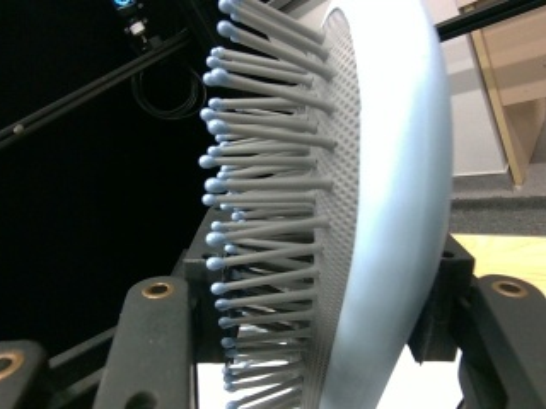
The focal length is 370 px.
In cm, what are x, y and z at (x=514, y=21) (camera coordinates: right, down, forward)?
(68.6, -52.1, 103.0)

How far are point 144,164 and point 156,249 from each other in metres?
0.308

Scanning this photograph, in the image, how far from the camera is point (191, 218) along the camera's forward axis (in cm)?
142.8

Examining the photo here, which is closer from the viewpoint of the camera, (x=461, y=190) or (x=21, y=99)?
(x=21, y=99)

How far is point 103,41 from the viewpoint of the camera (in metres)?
1.171

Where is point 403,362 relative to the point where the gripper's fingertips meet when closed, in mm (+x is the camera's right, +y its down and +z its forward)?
(105, 134, 215)

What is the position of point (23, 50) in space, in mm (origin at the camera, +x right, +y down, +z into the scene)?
(-698, -432, 1043)

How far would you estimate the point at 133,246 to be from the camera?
1.294 meters

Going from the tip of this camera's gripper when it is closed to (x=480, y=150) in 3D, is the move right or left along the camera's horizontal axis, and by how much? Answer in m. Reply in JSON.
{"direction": "right", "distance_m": 0.738}

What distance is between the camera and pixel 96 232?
121.6 cm

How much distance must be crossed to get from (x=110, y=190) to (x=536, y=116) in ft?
5.364

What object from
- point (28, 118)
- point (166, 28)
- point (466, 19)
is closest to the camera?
point (466, 19)

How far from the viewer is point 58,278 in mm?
1148

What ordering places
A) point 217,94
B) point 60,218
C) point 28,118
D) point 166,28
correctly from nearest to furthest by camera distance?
point 28,118, point 60,218, point 166,28, point 217,94

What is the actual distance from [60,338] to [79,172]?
0.516 m

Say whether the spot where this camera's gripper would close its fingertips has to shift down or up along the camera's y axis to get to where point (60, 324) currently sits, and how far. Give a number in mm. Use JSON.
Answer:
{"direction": "down", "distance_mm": 365}

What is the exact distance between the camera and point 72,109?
1112 mm

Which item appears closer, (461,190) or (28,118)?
(28,118)

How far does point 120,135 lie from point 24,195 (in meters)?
0.339

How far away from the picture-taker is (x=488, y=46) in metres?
1.111

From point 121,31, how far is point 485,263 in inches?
49.33

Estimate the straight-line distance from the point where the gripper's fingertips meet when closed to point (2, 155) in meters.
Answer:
1.202

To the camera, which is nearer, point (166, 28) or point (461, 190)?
point (166, 28)

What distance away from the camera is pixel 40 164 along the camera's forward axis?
109.7cm

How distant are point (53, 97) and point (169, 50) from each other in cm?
41.1

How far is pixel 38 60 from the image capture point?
1.066 meters

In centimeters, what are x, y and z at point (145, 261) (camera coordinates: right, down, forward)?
(-44.9, 20.3, 132.3)
